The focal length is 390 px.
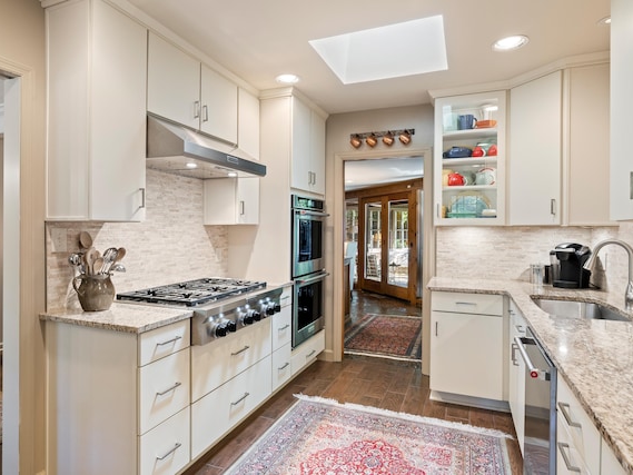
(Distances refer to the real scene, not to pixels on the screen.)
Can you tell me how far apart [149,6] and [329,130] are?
2242mm

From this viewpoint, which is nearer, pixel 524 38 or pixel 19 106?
pixel 19 106

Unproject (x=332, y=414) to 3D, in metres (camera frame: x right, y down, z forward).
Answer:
(0.11, 1.28, 2.82)

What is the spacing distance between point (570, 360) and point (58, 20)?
2.69m

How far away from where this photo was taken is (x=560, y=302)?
2.54 m

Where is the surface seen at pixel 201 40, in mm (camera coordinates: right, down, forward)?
(-727, -1247, 2450)

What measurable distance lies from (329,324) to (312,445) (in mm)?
1654

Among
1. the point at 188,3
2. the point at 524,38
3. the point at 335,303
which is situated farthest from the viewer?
the point at 335,303

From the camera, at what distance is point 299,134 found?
339 centimetres

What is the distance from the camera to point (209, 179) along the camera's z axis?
3.11 meters

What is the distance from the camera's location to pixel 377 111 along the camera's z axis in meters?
3.90

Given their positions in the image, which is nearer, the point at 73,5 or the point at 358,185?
the point at 73,5

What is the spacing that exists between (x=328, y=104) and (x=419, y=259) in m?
4.63

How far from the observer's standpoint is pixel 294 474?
211cm

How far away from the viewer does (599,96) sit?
2753 millimetres

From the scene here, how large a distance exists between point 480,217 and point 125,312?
274 centimetres

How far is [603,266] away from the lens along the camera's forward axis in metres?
2.87

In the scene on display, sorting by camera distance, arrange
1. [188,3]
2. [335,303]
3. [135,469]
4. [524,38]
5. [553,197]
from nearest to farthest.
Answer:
[135,469] → [188,3] → [524,38] → [553,197] → [335,303]

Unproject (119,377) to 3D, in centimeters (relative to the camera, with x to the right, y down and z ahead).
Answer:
(-91, 65, 177)

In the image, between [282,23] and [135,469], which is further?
[282,23]

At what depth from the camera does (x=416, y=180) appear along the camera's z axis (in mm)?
7430

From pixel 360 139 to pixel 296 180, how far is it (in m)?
0.99

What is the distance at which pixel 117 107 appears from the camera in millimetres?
2007
